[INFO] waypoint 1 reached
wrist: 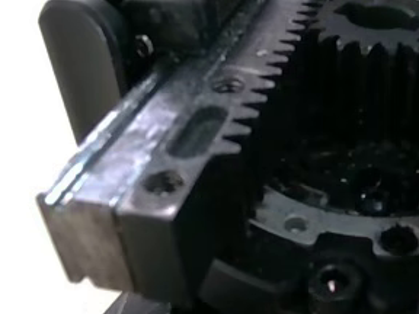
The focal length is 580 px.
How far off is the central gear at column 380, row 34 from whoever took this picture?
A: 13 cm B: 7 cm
B

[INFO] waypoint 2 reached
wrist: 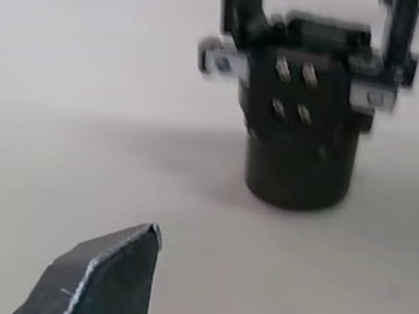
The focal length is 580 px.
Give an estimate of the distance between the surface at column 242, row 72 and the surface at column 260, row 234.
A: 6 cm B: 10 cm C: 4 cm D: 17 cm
A

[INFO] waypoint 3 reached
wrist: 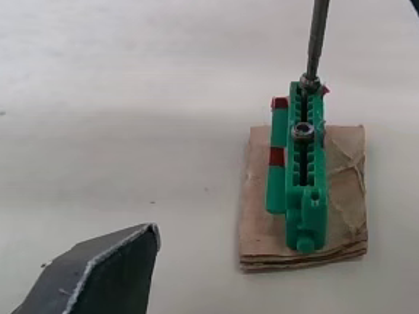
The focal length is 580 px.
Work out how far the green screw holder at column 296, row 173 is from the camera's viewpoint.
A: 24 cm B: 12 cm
B

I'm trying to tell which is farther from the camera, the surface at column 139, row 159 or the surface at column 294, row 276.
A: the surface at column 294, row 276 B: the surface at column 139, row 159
B

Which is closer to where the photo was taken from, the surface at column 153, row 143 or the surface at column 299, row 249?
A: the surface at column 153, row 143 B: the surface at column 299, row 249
B

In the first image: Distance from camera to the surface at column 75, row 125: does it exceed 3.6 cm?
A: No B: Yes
B

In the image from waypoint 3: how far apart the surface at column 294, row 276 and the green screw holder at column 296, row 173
2 cm

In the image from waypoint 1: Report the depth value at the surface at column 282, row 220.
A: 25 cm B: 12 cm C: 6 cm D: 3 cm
C

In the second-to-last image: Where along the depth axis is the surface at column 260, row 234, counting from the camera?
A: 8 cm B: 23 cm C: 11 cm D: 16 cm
B

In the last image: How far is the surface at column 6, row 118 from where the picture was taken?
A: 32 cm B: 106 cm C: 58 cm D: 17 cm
D

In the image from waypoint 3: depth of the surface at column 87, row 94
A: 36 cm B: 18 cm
B

